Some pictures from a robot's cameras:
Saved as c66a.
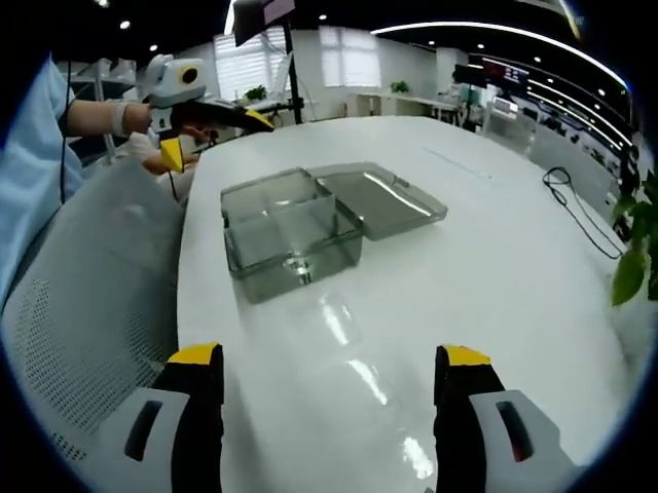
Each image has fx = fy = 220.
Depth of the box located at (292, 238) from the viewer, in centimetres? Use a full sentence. The box located at (292, 238) is at a depth of 21.9 cm.
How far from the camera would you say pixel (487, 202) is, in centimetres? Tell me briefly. Pixel (487, 202) has a depth from the camera of 29.3 cm.
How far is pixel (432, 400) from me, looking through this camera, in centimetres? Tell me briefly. The image puts pixel (432, 400) at a depth of 11.3 cm.
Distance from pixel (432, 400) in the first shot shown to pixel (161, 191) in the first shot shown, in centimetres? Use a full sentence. The direct distance between pixel (161, 191) in the first shot shown and pixel (432, 400) in the first shot shown works out to 44.2 cm.
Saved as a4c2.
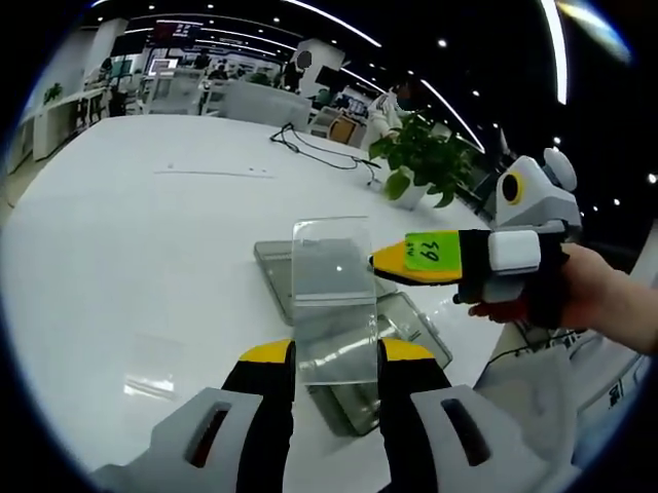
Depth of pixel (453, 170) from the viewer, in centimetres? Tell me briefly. The depth of pixel (453, 170) is 55.9 cm.
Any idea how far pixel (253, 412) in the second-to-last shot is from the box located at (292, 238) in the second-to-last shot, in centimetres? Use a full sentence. As the crow flies, pixel (253, 412) in the second-to-last shot to the box located at (292, 238) in the second-to-last shot is 16.4 cm.
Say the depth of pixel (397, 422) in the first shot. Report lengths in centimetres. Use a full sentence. The distance between the camera and pixel (397, 422) in the first shot comes out to 10.5 cm.
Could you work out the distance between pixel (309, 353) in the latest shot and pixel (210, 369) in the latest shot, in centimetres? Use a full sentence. The direct distance between pixel (309, 353) in the latest shot and pixel (210, 369) in the latest shot works out to 11.6 cm.
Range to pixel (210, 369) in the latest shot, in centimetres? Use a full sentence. The camera depth at pixel (210, 369) in the latest shot is 14.6 cm.
